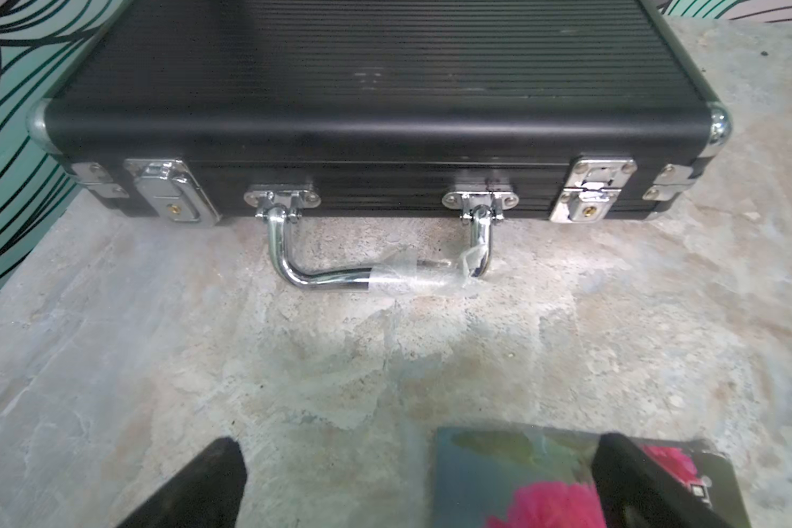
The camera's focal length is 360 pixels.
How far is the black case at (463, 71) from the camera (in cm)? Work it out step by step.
True size ≈ 28.1 cm
Opposite edges: (69, 69), (698, 73)
Apparent size = √((698 - 69)² + (73 - 69)²) = 629 px
Depth = focal length × true size / apparent size = 360 × 28.1 / 629 = 16.1 cm
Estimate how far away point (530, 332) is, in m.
0.167
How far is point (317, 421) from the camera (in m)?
0.149
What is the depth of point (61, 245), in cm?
19.8
